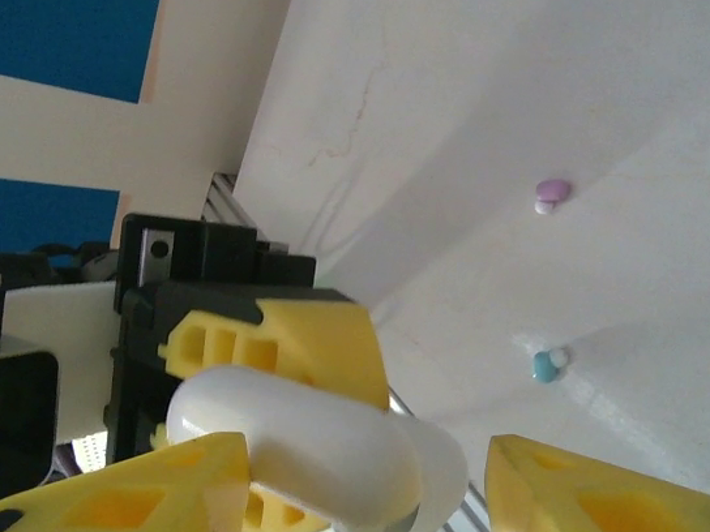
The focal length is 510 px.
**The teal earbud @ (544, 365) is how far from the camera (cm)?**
34.5 cm

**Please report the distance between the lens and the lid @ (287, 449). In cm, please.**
9.7 cm

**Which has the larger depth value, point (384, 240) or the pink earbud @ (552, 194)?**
Point (384, 240)

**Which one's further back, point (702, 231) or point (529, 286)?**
Point (529, 286)

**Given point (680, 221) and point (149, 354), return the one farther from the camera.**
Point (680, 221)

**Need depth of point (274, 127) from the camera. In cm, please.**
63.8 cm

